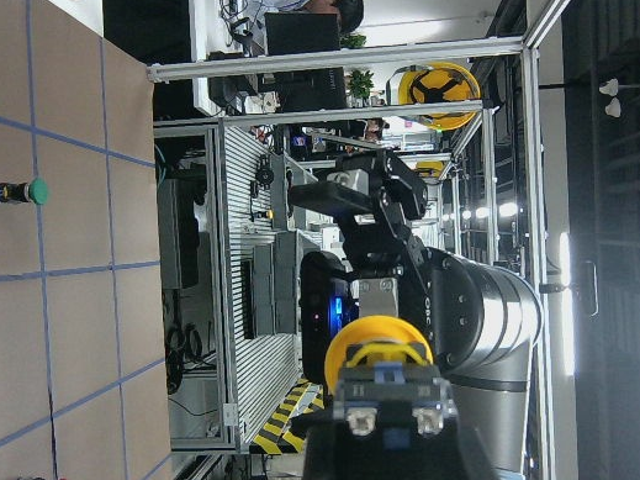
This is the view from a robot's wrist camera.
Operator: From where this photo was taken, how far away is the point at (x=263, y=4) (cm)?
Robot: 257.4 cm.
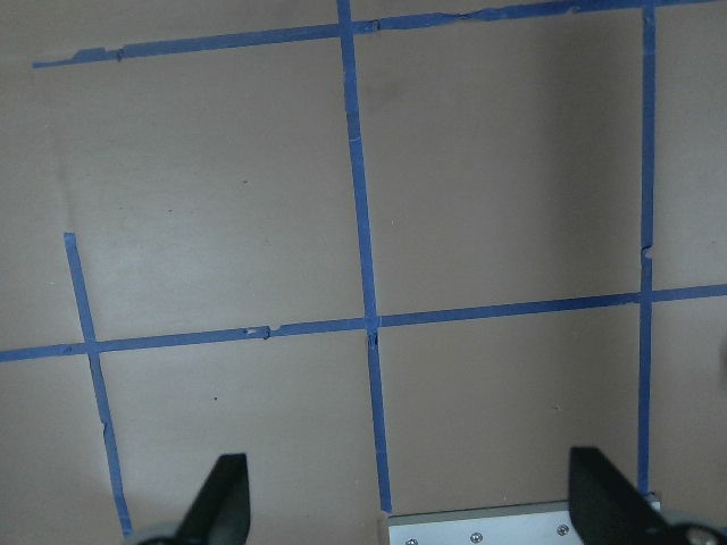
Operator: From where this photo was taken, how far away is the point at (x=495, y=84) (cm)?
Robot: 42.2 cm.
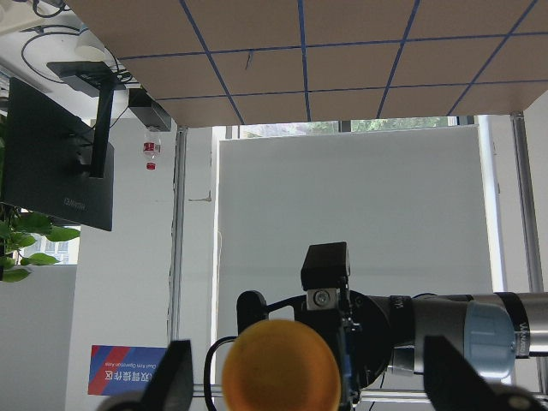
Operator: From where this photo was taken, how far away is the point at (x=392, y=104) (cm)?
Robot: 128.1 cm.
